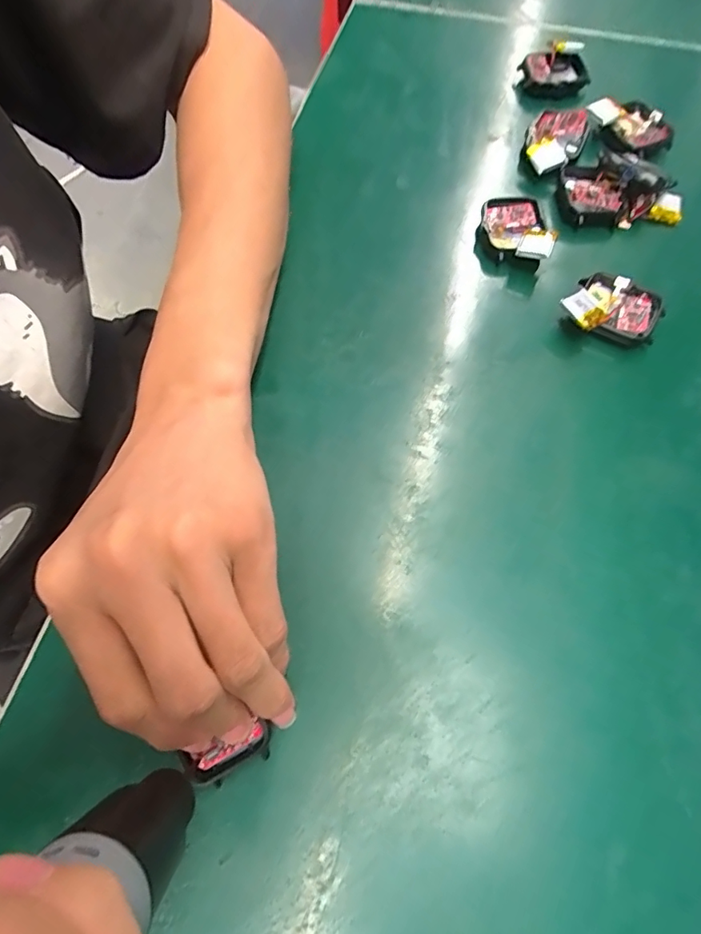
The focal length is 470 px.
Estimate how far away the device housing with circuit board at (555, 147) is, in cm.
31.0
